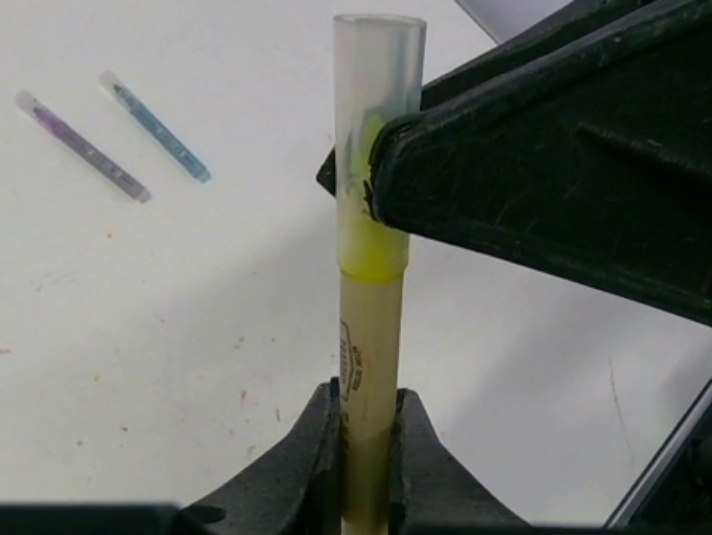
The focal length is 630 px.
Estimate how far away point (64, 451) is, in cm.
37.2
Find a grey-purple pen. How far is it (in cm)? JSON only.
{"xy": [48, 122], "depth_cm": 46.2}
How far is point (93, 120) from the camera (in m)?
0.481
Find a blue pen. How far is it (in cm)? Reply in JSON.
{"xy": [109, 79], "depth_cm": 50.3}
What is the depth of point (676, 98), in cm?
10.0
